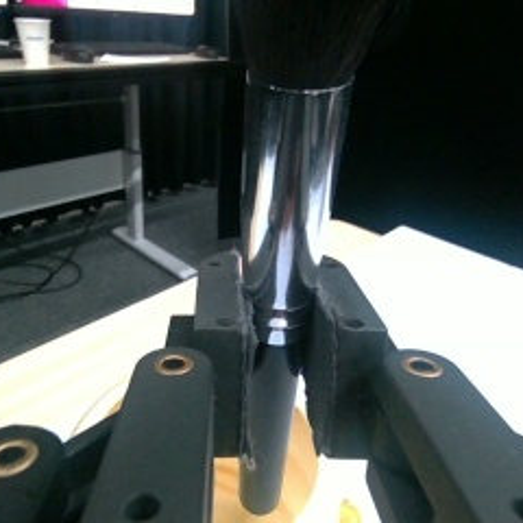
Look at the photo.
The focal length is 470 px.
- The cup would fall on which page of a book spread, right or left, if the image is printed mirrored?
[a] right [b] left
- [a] right
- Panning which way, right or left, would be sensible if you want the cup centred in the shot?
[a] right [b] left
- [b] left
